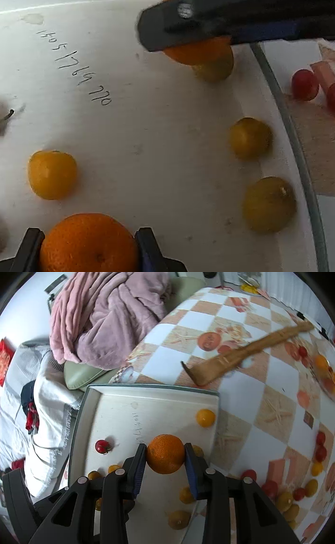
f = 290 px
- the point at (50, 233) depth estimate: 9.5 centimeters
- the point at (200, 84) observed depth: 16.9 centimeters
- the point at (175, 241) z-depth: 13.2 centimeters
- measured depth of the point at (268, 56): 20.3 centimeters
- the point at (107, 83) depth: 15.2 centimeters
